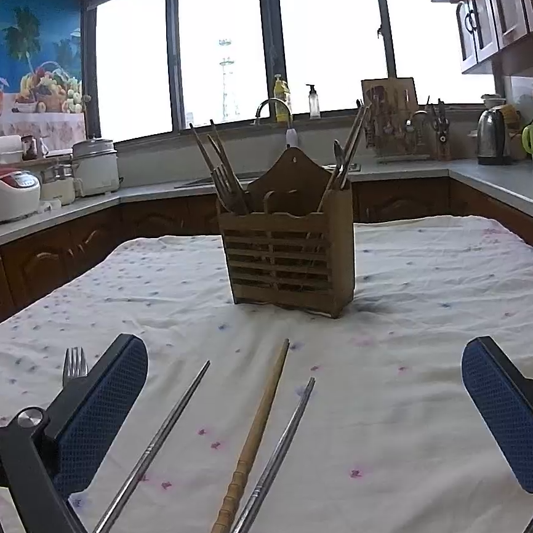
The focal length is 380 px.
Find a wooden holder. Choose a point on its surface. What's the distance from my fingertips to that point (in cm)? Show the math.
Where the fingertips would meet: at (304, 330), depth ≈ 12.9 cm
Wooden holder: at (282, 259), depth ≈ 41.8 cm
Ahead = object depth - fingertip depth = 41.8 - 12.9 = 28.9 cm
Right of the fingertips ≈ -2.2 cm
Down from the fingertips ≈ 0.0 cm
Distance = sqrt(ahead^2 + right^2 + down^2) = sqrt(28.9^2 + (-2.2)^2 + 0.0^2) = 29.0 cm
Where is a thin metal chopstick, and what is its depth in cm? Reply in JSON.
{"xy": [111, 511], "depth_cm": 15.3}
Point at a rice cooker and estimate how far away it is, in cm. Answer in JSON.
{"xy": [94, 159], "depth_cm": 174.1}
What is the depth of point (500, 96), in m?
1.80
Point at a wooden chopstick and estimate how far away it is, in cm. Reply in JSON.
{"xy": [220, 531], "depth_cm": 14.9}
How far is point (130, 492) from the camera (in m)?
0.17
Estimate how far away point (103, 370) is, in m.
0.08
